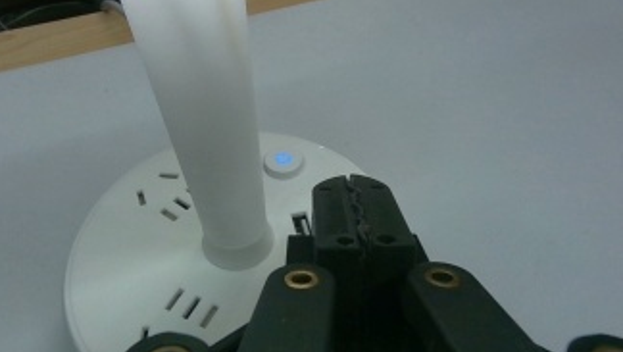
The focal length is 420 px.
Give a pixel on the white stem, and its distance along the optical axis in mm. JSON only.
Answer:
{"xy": [206, 112], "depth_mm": 94}

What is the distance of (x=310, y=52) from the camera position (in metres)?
0.284

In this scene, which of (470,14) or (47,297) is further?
(470,14)

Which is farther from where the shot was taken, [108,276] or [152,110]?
[152,110]

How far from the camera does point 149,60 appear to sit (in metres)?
0.087

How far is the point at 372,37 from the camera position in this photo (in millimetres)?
298

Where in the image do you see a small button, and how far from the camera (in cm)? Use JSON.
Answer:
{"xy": [281, 160], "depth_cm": 17.0}

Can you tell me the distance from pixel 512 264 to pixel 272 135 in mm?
117

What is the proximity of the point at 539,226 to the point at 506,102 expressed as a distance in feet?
0.296

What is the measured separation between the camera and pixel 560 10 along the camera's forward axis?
328 mm

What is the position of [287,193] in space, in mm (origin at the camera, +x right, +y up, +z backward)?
(-9, -7, -161)

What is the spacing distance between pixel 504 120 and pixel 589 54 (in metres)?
0.105

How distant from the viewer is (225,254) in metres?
0.135

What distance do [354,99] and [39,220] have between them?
0.175 m

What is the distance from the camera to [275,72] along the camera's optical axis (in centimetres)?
26.9

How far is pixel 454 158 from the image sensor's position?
0.219 meters

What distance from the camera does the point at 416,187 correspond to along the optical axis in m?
0.205

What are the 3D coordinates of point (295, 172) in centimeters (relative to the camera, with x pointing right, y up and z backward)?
(-0.7, 0.1, -16.7)

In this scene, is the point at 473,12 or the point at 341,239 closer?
the point at 341,239
